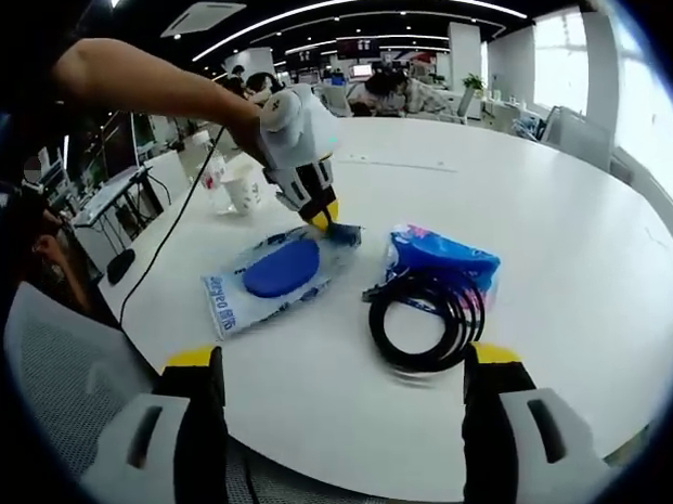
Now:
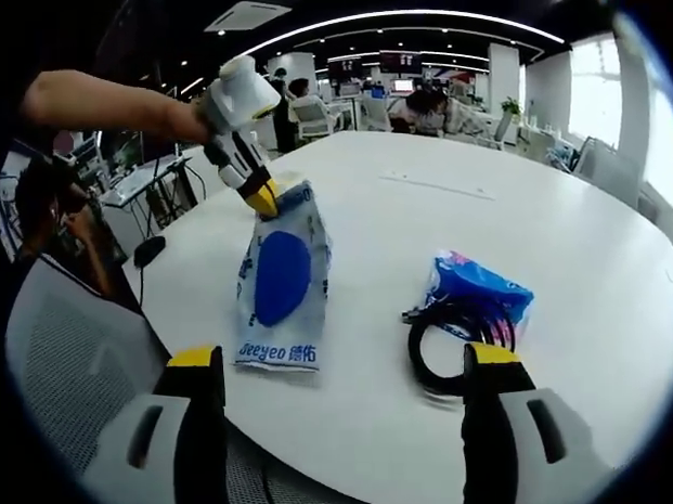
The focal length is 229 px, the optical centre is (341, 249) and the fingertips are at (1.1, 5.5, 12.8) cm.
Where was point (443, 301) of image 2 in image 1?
[404, 276]
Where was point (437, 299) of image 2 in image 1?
[397, 274]
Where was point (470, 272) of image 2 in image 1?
[431, 244]
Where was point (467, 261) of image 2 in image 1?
[427, 233]
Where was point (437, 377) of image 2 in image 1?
[404, 354]
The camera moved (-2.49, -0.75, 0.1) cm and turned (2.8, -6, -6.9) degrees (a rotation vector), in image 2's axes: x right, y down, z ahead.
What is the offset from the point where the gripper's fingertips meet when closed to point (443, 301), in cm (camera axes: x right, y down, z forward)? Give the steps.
Match in image 1: (404, 276)
Lens distortion: too large to triangulate
Estimated depth ~ 23.8 cm
Right of the camera ~ 11.7 cm
Down from the camera ~ 5.9 cm
Offset = (right, down, depth) - fingertips = (11.7, 5.9, 23.8) - (1.1, 5.5, 12.8) = (10.6, 0.4, 11.0) cm
Between the fingers? no
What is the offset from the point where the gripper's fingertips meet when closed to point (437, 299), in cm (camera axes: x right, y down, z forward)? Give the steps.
Match in image 1: (397, 274)
Lens distortion: too large to triangulate
Estimated depth ~ 24.4 cm
Right of the camera ~ 11.1 cm
Down from the camera ~ 5.8 cm
Offset = (right, down, depth) - fingertips = (11.1, 5.8, 24.4) - (1.1, 5.5, 12.8) = (10.0, 0.3, 11.6) cm
Between the fingers? no
